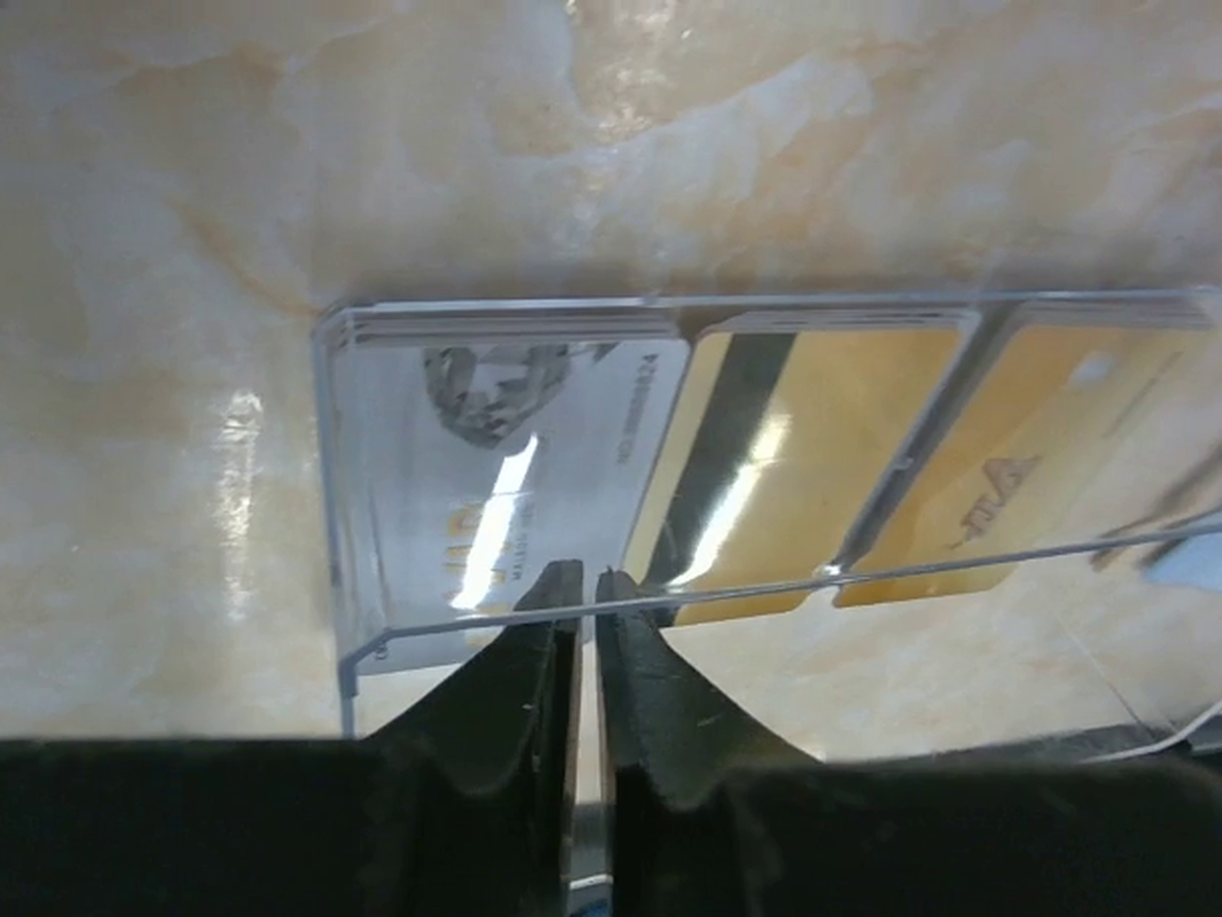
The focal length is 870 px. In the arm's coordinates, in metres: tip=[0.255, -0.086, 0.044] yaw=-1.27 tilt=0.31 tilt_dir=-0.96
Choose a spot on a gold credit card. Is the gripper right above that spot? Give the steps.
Gold credit card: pixel (1080, 356)
Where the gripper would land: (544, 494)
Error right in the picture ~ 0.109 m
Error up in the picture ~ 0.015 m
Picture right, in the arm's axes = (cos(yaw), sin(yaw)) = (cos(-1.27), sin(-1.27)) = (0.296, -0.955)
Picture up, in the arm's axes = (-sin(yaw), cos(yaw)) = (0.955, 0.296)
Move = error right * picture right + error up * picture up = 0.109 * (0.296, -0.955) + 0.015 * (0.955, 0.296) = (0.047, -0.100) m
New position = tip + move = (0.255, -0.086) + (0.047, -0.100) = (0.302, -0.186) m
Distance to move = sqrt(0.047**2 + (-0.100)**2) = 0.110 m
Lined up (within 0.02 m)? 0.110 >= 0.02, so no
